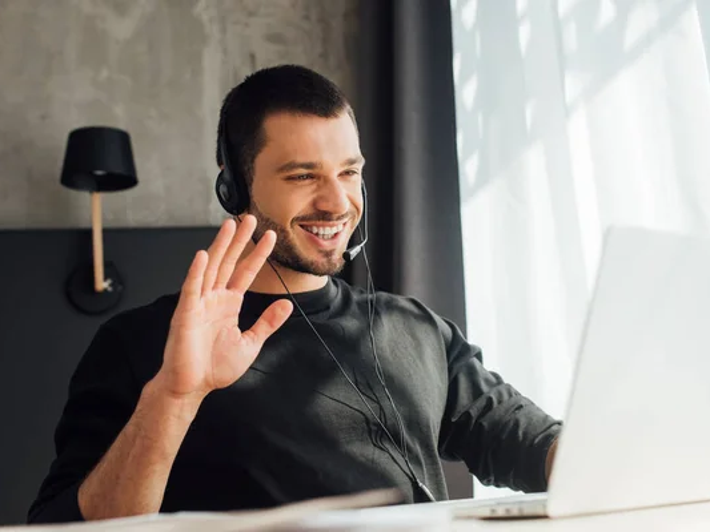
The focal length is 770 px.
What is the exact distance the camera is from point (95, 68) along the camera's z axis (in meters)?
2.40

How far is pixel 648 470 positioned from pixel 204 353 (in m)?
0.48

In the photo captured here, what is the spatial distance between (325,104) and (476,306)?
28.8 inches

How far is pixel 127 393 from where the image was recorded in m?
1.11

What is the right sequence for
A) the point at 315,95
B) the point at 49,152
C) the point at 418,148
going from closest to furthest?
the point at 315,95, the point at 418,148, the point at 49,152

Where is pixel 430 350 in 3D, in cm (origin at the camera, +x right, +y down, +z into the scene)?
(13, 15, 132)

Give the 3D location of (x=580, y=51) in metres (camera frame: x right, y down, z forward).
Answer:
(0.42, -0.40, 1.43)

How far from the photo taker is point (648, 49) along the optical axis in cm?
126

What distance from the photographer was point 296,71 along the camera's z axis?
1.39 m

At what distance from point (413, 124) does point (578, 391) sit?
5.17ft

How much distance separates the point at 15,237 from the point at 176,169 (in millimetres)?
500

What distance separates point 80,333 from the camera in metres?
2.18

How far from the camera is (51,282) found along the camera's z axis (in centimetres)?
219

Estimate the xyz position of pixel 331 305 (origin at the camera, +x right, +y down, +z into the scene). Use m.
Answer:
(-0.04, 0.07, 1.32)

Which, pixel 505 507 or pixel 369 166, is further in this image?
pixel 369 166

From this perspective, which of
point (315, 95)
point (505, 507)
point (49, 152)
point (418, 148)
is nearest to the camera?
point (505, 507)

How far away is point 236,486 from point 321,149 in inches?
22.6

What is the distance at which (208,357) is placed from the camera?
0.86 m

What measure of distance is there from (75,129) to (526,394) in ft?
4.85

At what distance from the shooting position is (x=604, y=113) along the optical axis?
1366 millimetres

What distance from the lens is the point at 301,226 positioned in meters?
1.33

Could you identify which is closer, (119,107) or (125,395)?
(125,395)

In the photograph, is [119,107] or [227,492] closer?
[227,492]
